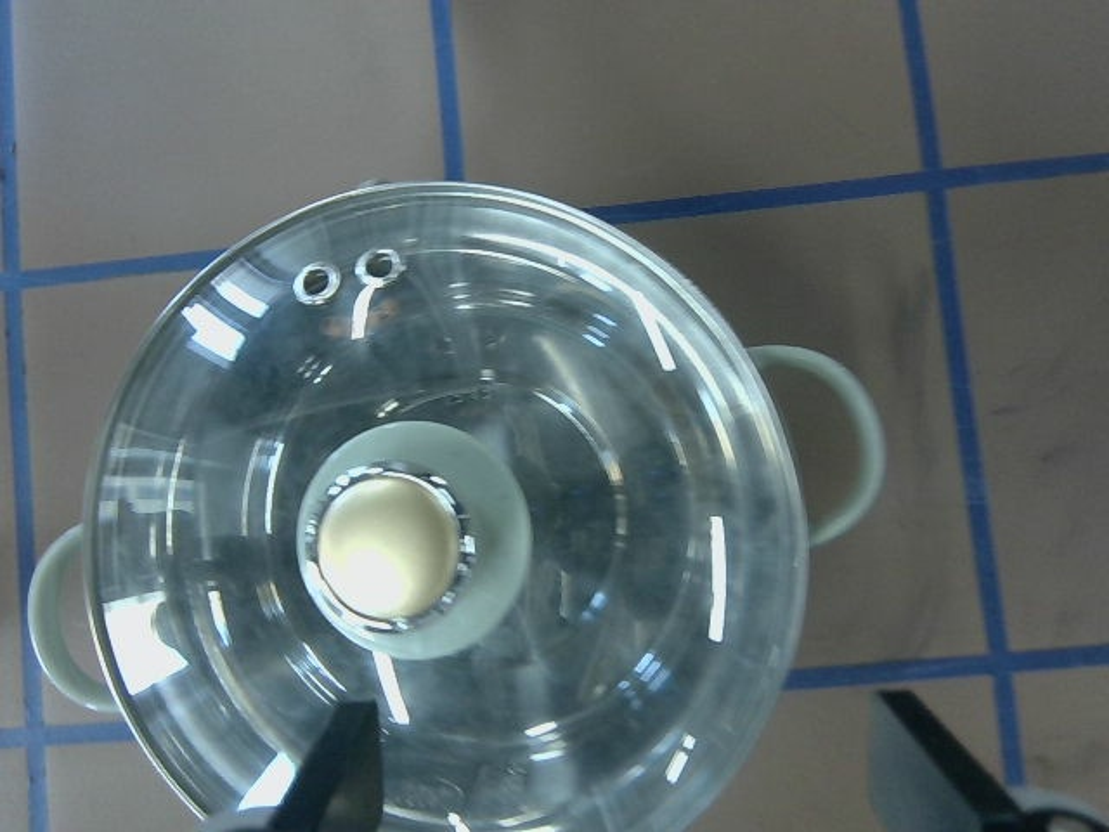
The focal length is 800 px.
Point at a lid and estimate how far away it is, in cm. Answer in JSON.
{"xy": [444, 460], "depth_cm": 22.7}
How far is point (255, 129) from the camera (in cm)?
42.0
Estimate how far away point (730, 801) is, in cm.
38.5
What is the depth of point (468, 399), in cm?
33.3
